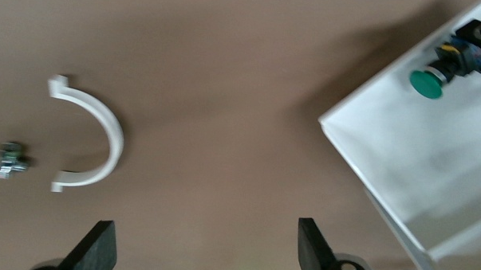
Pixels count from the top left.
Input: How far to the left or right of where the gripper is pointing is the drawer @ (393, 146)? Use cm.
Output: right by 26.3 centimetres
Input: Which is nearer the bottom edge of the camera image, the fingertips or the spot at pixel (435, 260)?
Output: the spot at pixel (435, 260)
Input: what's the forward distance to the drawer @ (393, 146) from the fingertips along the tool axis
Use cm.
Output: approximately 30.6 centimetres
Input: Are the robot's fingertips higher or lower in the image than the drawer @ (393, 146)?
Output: lower
